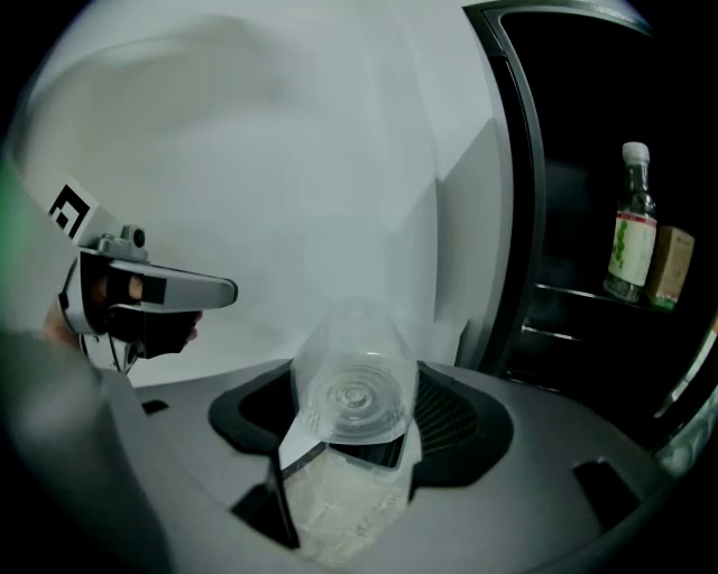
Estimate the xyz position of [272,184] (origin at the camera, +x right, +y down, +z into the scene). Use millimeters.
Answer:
(-163, -183, 270)

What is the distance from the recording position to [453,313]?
22.21 inches

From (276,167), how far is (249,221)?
118 millimetres

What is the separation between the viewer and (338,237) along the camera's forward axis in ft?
1.328

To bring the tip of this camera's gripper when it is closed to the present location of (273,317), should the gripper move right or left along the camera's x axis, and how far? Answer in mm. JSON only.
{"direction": "left", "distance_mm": 170}

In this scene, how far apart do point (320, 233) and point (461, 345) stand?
25.12 inches

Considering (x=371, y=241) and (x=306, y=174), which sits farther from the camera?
(x=371, y=241)

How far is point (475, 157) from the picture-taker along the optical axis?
0.352 meters

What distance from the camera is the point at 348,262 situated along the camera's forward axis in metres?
0.442

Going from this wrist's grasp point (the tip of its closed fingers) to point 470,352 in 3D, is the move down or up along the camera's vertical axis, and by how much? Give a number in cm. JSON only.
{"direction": "down", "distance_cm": 22.0}

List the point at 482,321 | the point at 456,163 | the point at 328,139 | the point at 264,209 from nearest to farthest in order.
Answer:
1. the point at 264,209
2. the point at 328,139
3. the point at 456,163
4. the point at 482,321

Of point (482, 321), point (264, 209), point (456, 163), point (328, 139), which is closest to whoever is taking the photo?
point (264, 209)

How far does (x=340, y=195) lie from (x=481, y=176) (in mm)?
394

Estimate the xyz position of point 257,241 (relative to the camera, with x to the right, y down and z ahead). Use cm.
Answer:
(-18.6, -7.4, 27.7)

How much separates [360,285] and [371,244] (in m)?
0.124

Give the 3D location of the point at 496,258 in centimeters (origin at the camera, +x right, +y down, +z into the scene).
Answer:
(40.1, -7.0, 41.4)

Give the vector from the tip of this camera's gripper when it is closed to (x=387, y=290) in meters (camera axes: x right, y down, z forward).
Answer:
(0.106, -0.023, 0.483)

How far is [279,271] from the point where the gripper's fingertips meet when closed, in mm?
272

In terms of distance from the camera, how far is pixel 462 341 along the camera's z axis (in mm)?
569

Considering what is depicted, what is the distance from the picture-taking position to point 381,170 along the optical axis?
471 millimetres

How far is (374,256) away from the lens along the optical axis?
1.669 feet

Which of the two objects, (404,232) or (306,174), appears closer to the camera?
(306,174)

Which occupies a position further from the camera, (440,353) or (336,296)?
(440,353)

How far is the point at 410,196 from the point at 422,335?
1.579 ft

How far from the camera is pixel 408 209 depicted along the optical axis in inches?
18.93

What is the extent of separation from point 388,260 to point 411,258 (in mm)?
76

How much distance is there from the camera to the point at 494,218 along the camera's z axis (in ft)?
1.257
